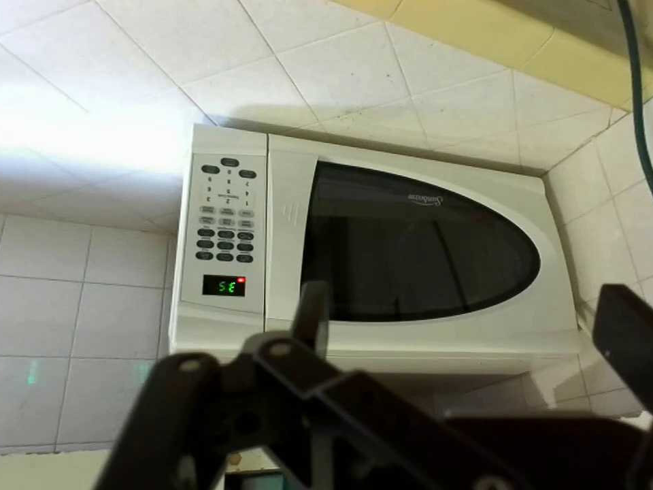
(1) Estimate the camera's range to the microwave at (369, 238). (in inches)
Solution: 21.3 inches.
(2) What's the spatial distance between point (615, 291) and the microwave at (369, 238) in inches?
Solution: 15.8 inches.
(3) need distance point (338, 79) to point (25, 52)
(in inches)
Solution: 11.4 inches.
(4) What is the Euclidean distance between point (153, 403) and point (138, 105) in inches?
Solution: 20.4 inches.
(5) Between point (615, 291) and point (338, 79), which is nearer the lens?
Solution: Point (615, 291).
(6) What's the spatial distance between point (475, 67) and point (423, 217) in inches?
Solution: 6.7 inches.
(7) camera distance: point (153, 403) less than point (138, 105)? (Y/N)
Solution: Y.
